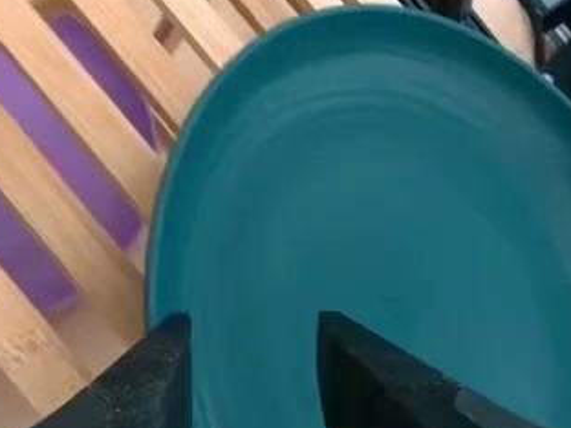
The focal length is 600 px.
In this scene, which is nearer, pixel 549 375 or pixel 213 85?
pixel 213 85

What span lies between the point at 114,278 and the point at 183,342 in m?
0.064

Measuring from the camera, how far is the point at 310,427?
15.5 cm

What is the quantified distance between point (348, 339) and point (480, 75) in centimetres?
14.7

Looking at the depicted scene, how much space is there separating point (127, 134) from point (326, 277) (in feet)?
0.228

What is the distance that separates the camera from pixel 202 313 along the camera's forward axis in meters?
0.143

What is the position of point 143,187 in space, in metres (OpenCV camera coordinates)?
(-0.039, -0.007, 0.160)

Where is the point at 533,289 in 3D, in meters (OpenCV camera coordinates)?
(0.082, 0.026, 0.210)

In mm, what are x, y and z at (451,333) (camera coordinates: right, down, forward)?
(50, 37, 189)

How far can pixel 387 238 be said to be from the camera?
0.616 ft

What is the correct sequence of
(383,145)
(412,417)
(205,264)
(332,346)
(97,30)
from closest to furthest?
1. (412,417)
2. (332,346)
3. (205,264)
4. (97,30)
5. (383,145)

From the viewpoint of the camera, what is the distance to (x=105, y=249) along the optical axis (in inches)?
5.82

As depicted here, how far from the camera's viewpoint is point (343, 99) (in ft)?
0.612

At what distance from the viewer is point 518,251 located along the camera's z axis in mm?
212

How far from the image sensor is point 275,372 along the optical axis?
6.02 inches

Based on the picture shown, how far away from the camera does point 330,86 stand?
0.184 meters

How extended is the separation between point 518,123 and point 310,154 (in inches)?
3.31

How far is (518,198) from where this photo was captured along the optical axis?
0.216m

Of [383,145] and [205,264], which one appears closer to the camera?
[205,264]

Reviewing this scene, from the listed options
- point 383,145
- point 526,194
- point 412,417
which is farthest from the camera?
point 526,194

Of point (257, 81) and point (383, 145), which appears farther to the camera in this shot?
point (383, 145)

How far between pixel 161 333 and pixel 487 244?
0.144 metres

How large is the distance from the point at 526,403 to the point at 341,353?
0.126 m
